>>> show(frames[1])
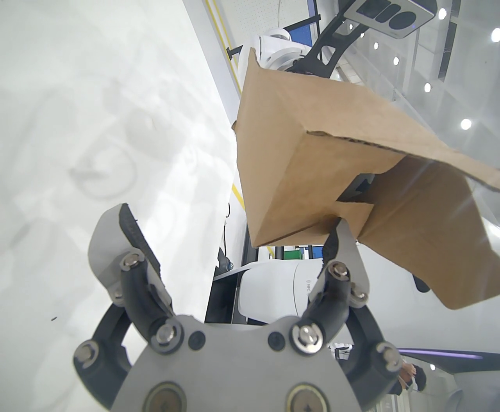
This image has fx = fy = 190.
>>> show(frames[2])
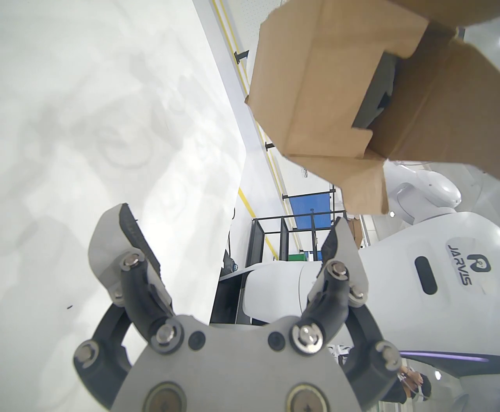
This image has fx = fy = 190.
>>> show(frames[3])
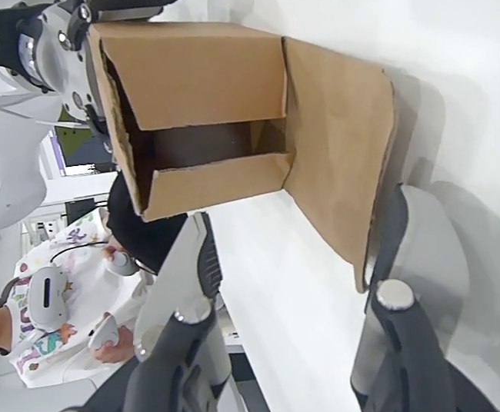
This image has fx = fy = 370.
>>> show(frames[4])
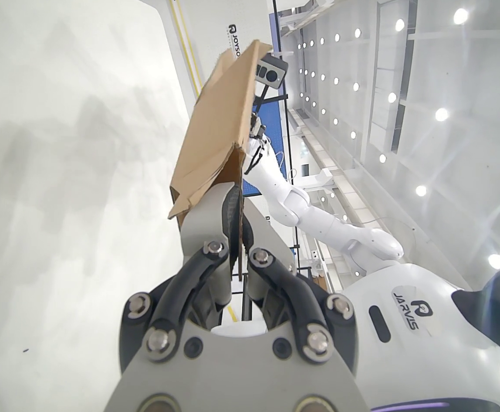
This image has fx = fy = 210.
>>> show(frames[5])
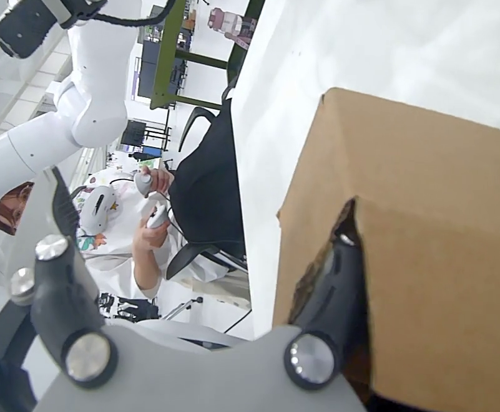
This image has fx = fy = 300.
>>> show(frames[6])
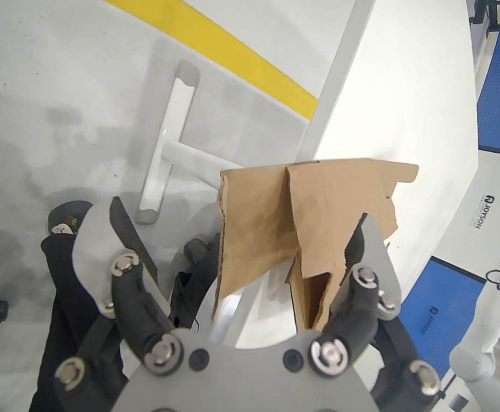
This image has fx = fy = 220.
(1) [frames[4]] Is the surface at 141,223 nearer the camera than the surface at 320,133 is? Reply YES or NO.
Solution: YES
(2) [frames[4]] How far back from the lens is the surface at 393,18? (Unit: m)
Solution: approx. 3.403 m
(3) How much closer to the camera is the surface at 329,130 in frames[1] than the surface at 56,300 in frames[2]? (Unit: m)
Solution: 0.081 m
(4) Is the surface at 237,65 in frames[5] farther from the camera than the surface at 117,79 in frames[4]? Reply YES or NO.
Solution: YES
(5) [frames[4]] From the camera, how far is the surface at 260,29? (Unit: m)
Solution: approx. 2.394 m
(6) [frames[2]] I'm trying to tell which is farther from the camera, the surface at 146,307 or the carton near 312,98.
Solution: the carton near 312,98
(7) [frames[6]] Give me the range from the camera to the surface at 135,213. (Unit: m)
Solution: approx. 0.682 m
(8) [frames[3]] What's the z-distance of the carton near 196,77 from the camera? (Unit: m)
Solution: approx. 0.159 m
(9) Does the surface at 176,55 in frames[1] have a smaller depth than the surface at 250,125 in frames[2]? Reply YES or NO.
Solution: YES
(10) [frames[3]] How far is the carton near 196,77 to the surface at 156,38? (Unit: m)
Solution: approx. 0.020 m
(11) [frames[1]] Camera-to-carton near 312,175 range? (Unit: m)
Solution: approx. 0.083 m
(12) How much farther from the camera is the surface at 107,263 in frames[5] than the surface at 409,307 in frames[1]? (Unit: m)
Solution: 0.560 m
